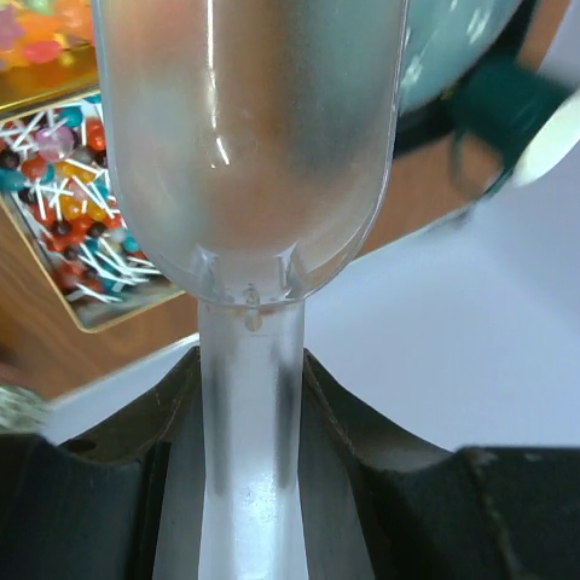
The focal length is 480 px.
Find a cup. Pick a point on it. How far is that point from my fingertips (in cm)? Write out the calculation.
Where the fingertips would meet: at (251, 355), depth ≈ 14.9 cm
Cup: at (529, 115), depth ≈ 37.8 cm
Forward = object depth − fingertip depth = 37.8 − 14.9 = 22.9 cm
Right of the fingertips ≈ 22.1 cm
Down from the fingertips ≈ -16.5 cm
Straight-line distance = √(forward² + right² + down²) = √(22.9² + 22.1² + (-16.5)²) = 35.8 cm
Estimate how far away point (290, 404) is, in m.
0.119
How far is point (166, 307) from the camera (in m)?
0.487
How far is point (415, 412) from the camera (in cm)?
54.3
